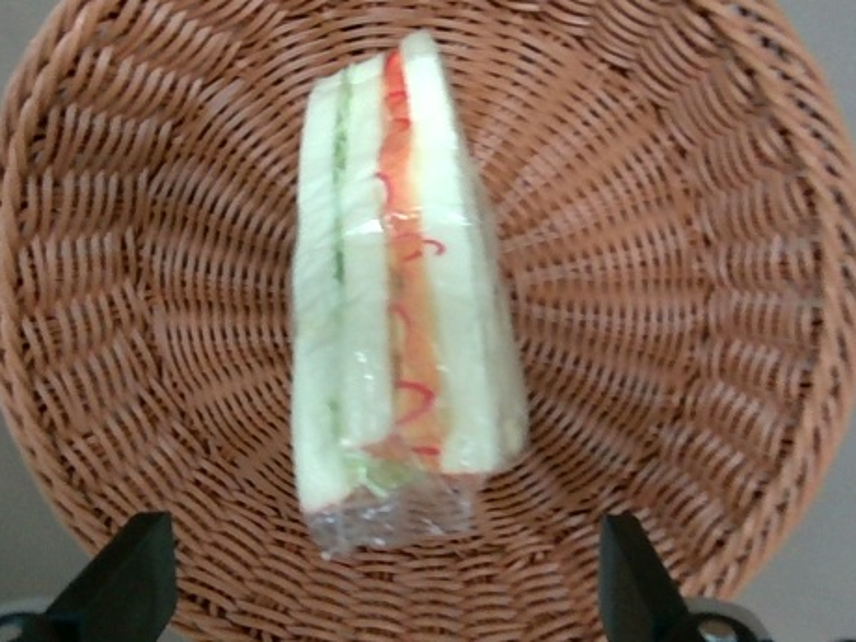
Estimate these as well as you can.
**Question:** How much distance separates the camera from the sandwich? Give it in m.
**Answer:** Roughly 0.183 metres.

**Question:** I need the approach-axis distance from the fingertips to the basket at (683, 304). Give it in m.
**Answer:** Around 0.111 metres to go.

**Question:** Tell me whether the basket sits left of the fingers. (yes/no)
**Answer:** No

